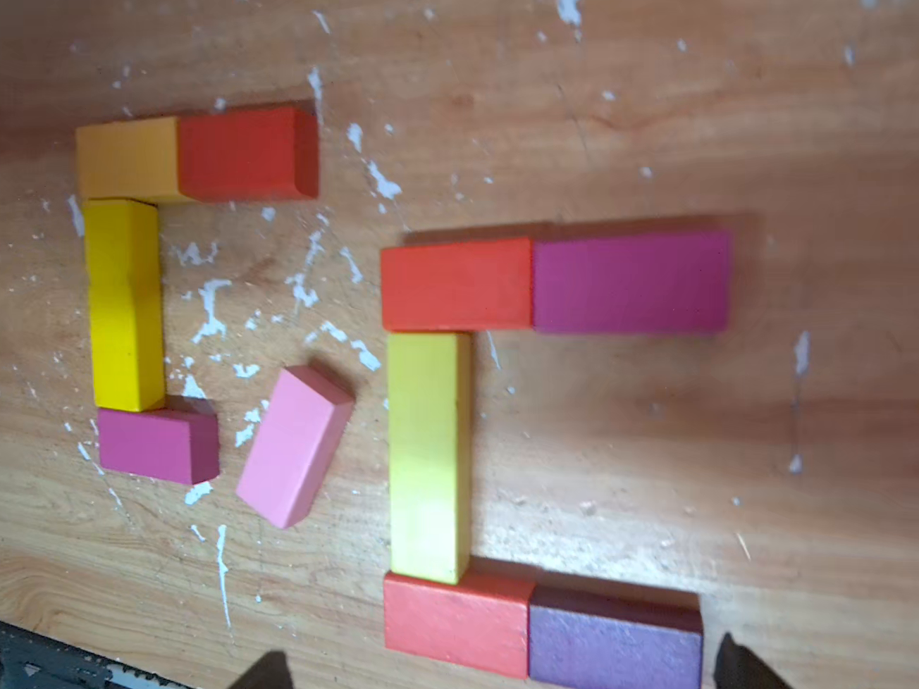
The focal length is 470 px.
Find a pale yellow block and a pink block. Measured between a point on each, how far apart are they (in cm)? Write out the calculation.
Pale yellow block: at (429, 456), depth ≈ 18.0 cm
Pink block: at (294, 446), depth ≈ 20.0 cm
Difference in the image plane ≈ 6.0 cm
Depth difference = 20.0 - 18.0 = 2.0 cm
Distance = √(difference in the image plane² + depth difference²) = √(6.0² + 2.0²) = 6.3 cm
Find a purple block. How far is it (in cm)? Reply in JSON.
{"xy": [615, 649], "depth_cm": 16.5}
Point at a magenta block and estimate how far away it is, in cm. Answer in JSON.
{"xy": [631, 282], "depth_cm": 15.0}
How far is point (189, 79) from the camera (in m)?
0.213
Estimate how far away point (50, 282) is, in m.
0.255
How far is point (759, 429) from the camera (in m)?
0.157
